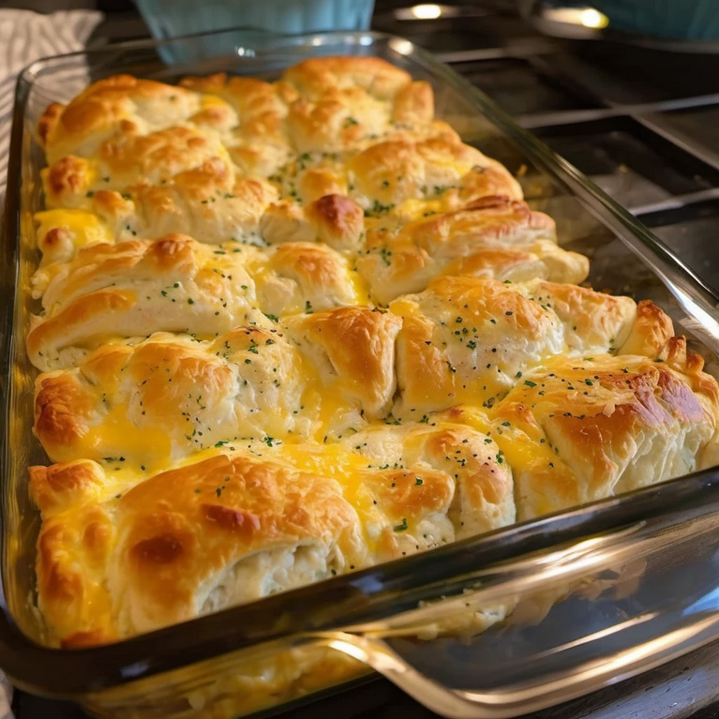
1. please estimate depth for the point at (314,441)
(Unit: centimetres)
approx. 34.1 cm
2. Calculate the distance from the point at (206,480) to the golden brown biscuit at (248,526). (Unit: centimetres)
approx. 2.1 cm
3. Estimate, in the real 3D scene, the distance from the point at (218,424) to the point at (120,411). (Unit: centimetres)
approx. 2.8 cm
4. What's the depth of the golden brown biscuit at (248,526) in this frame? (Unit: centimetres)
approx. 29.6 cm
